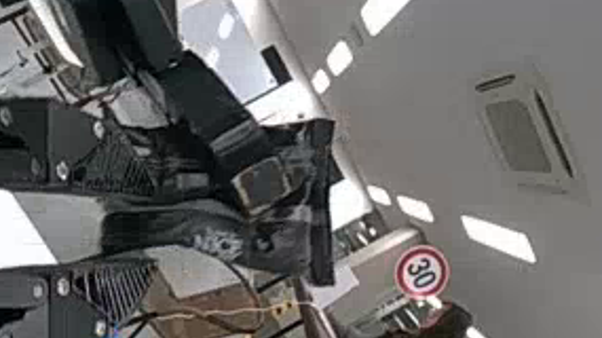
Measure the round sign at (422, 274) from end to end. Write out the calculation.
Actual size ≈ 43.4 cm
Edge pixels: (422, 246), (422, 298)
Apparent size = 298 − 246 = 52 px
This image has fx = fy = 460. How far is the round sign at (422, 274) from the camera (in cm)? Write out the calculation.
Depth = focal length × actual size / apparent size = 460 × 43.4 / 52 = 383.9 cm
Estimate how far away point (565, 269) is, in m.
3.504
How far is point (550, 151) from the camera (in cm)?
297.4
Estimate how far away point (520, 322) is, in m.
4.787
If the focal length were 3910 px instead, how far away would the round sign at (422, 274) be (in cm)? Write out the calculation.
Depth = focal length × actual size / apparent size = 3910 × 43.4 / 52 = 3263.3 cm
